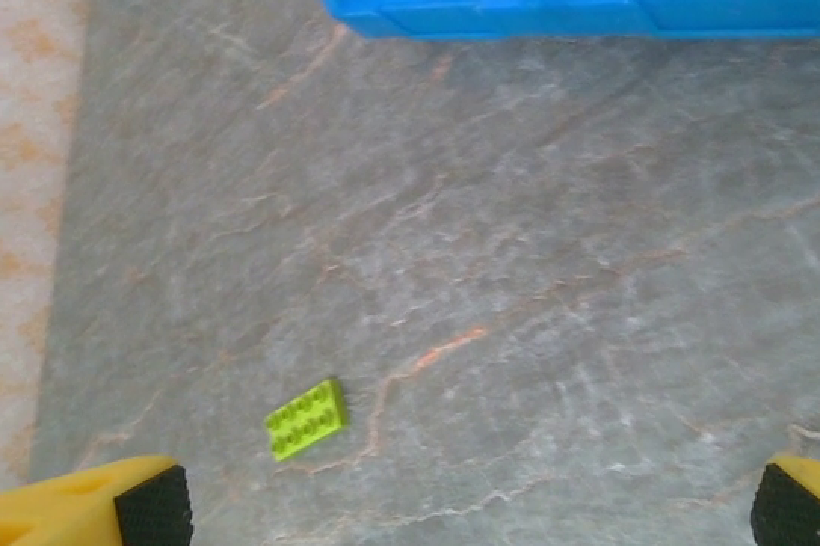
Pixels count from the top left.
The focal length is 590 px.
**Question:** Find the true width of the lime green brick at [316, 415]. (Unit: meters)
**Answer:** 0.032 m

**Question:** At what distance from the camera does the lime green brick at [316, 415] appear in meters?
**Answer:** 0.372 m

